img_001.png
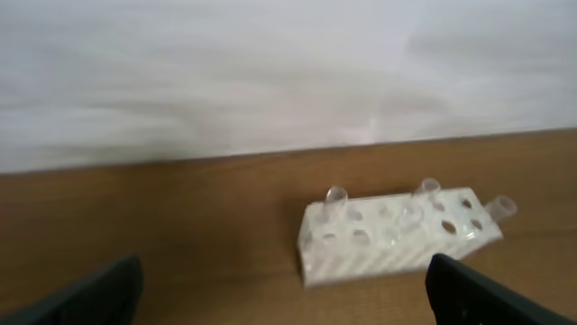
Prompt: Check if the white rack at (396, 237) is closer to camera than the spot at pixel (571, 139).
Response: yes

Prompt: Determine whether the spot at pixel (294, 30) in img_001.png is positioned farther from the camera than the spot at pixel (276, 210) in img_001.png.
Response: no

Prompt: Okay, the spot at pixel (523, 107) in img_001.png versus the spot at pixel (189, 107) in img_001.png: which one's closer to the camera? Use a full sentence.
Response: Of the two, the spot at pixel (523, 107) in img_001.png and the spot at pixel (189, 107) in img_001.png, the one nearest the camera is the spot at pixel (189, 107) in img_001.png.

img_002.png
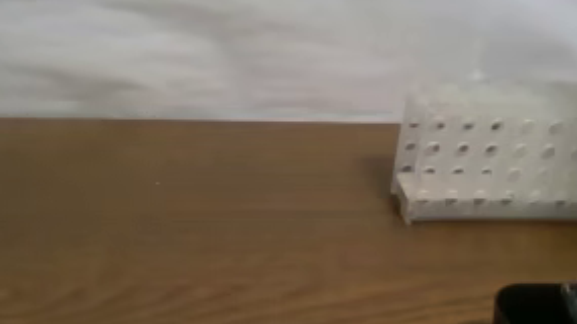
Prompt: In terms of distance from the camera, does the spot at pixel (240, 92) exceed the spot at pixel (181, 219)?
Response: yes

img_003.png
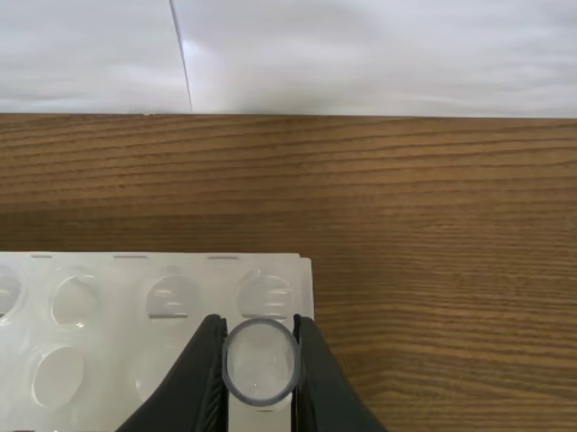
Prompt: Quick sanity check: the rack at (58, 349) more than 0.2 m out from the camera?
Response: no

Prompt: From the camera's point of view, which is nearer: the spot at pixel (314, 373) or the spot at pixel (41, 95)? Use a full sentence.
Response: Looking at the spot at pixel (314, 373) and the spot at pixel (41, 95), the camera sits closer to the spot at pixel (314, 373).

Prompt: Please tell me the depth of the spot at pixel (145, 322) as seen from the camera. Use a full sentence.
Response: The picture puts the spot at pixel (145, 322) at a depth of 0.120 m.

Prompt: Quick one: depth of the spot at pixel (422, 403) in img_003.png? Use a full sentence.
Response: Seen from the camera, the spot at pixel (422, 403) in img_003.png lies at a depth of 0.201 m.

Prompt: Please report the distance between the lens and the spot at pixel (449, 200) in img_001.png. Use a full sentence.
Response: The spot at pixel (449, 200) in img_001.png lies at roughly 0.294 m from the camera.

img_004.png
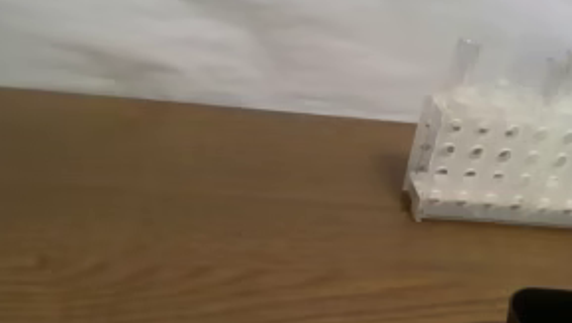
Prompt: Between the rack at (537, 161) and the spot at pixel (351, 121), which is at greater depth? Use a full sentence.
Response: In terms of distance to the camera, between the rack at (537, 161) and the spot at pixel (351, 121) the larger belongs to the spot at pixel (351, 121).

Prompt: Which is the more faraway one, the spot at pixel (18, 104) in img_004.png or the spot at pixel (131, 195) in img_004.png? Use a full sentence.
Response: Out of the spot at pixel (18, 104) in img_004.png and the spot at pixel (131, 195) in img_004.png, the one further from the camera is the spot at pixel (18, 104) in img_004.png.

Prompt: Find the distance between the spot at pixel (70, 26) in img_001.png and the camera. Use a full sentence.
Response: The distance from the camera to the spot at pixel (70, 26) in img_001.png is 0.258 m.

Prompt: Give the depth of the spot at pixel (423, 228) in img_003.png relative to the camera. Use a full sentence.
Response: Relative to the camera, the spot at pixel (423, 228) in img_003.png sits at a depth of 0.247 m.

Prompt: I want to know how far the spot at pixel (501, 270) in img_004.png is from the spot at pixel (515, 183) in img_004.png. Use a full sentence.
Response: Measured in 3D, the distance from the spot at pixel (501, 270) in img_004.png to the spot at pixel (515, 183) in img_004.png is 0.076 m.

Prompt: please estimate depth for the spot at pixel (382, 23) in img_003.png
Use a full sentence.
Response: Seen from the camera, the spot at pixel (382, 23) in img_003.png lies at a depth of 0.221 m.

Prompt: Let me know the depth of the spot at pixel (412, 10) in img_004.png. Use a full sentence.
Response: The camera depth at the spot at pixel (412, 10) in img_004.png is 0.606 m.

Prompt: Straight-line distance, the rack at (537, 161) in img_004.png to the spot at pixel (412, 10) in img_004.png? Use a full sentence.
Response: The distance separating the rack at (537, 161) in img_004.png and the spot at pixel (412, 10) in img_004.png is roughly 0.204 m.

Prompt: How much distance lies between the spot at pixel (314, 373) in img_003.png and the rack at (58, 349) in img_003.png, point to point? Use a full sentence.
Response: As the crow flies, the spot at pixel (314, 373) in img_003.png to the rack at (58, 349) in img_003.png is 0.090 m.

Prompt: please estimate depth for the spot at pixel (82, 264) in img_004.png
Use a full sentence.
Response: Along the camera's viewing axis, the spot at pixel (82, 264) in img_004.png is 0.394 m out.

